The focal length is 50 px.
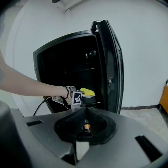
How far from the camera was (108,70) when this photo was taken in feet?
0.518

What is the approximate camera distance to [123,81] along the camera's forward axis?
440 mm

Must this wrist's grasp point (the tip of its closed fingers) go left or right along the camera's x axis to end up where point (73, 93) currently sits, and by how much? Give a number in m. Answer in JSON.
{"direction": "left", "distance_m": 0.041}

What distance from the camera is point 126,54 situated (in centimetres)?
47.0

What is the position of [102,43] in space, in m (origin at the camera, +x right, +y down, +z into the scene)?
(0.061, -0.142, 0.137)

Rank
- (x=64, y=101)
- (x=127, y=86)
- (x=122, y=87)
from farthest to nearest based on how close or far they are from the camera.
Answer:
(x=127, y=86) > (x=122, y=87) > (x=64, y=101)

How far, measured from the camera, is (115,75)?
0.495ft

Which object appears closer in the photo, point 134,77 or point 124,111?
point 134,77

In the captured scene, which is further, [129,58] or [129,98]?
[129,98]

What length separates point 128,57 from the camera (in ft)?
1.550

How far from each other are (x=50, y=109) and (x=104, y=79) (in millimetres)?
384

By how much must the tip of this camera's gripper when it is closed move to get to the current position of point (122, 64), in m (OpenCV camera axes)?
(0.388, -0.254, 0.289)

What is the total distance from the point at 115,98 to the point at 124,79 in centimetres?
66.6

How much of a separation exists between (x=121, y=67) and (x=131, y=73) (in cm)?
33.2

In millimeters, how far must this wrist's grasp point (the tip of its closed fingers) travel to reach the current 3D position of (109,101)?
136

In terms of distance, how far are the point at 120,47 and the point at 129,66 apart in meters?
0.378

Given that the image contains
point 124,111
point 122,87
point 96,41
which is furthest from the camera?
point 124,111

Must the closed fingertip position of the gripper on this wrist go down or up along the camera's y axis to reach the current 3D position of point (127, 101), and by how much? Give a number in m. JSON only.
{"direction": "down", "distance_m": 0.270}

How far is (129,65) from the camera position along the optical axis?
1.660 feet

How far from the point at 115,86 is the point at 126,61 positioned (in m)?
0.666

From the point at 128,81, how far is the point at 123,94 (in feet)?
0.748

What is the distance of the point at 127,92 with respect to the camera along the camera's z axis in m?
0.645

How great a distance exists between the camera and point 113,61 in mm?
141

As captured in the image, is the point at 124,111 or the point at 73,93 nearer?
the point at 73,93

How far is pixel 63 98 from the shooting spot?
237 mm

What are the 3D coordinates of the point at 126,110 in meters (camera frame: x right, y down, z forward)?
(0.863, 0.558, 0.754)

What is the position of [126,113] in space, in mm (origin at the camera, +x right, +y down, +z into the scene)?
(836, 598, 706)
